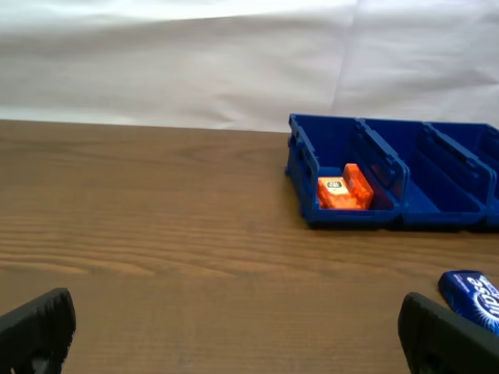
gripper lateral delta to the blue box at pixel [473, 297]: Right 0.198 meters.
TCP approach offset of the blue box at pixel [473, 297]: 0.155 meters.
